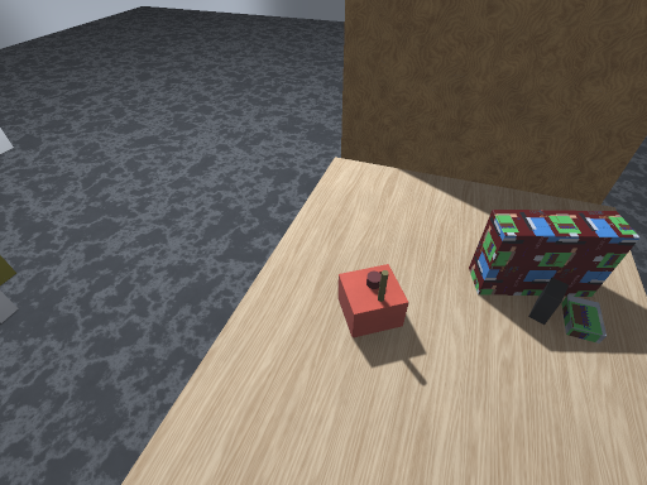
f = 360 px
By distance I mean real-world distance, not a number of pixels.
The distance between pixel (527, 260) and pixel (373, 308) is 24.1cm.
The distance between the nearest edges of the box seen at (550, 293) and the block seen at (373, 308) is 19.6cm.
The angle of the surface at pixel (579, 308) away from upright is 90 degrees.
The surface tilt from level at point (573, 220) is 0 degrees.
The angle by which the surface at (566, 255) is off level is 90 degrees.
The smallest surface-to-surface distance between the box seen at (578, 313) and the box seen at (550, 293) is 1.5cm.
